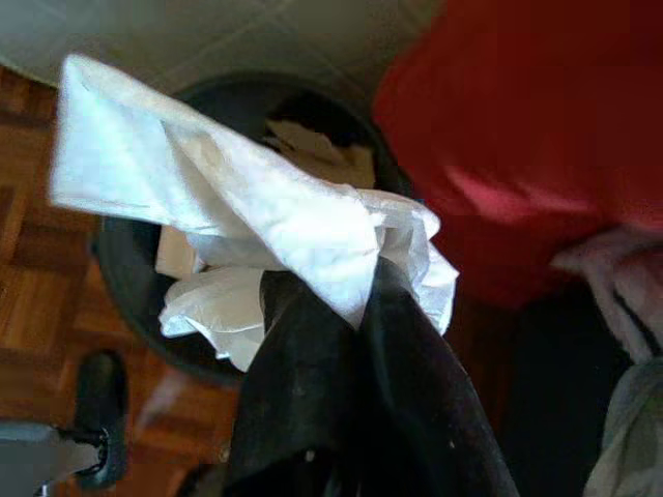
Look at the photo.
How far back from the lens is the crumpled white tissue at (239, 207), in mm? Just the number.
63
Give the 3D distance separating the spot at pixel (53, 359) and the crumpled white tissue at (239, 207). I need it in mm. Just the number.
739
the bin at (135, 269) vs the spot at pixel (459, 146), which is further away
bin at (135, 269)
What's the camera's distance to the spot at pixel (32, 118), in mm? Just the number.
659
